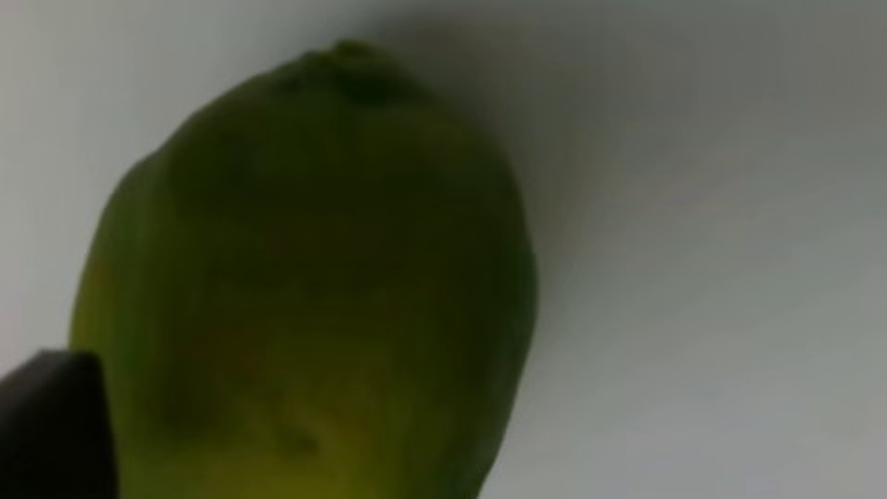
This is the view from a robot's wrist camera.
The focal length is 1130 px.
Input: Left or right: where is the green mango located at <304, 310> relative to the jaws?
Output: left
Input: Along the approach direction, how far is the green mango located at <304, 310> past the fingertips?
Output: 11 mm
